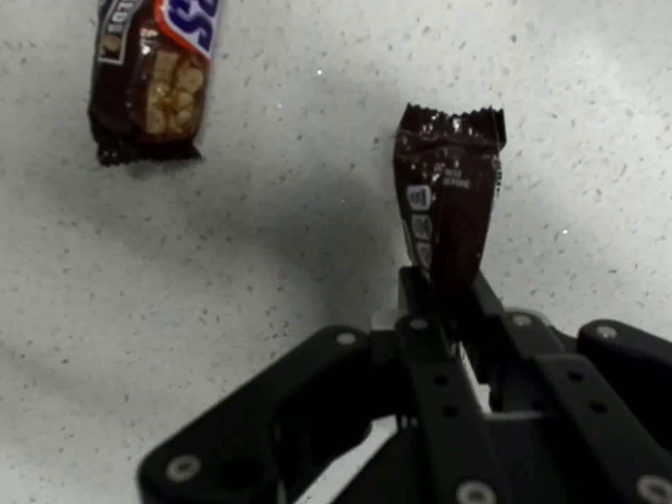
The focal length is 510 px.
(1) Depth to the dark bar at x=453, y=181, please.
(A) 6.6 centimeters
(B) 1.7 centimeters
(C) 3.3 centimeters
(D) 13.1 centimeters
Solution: (D)
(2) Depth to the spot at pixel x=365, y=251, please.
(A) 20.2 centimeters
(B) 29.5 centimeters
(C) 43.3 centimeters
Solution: (A)
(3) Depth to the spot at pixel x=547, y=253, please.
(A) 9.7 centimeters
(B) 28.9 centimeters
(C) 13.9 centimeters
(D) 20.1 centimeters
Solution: (D)
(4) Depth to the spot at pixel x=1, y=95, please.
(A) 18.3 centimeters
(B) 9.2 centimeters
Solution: (A)
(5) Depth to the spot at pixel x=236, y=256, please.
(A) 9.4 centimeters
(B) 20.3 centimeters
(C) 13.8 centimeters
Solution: (B)
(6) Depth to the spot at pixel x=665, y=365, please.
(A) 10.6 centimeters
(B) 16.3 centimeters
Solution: (A)
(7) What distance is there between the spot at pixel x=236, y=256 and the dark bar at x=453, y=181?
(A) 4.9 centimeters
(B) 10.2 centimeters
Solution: (B)
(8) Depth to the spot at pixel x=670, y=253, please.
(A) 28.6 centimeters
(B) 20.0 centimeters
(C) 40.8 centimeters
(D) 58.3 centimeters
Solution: (B)
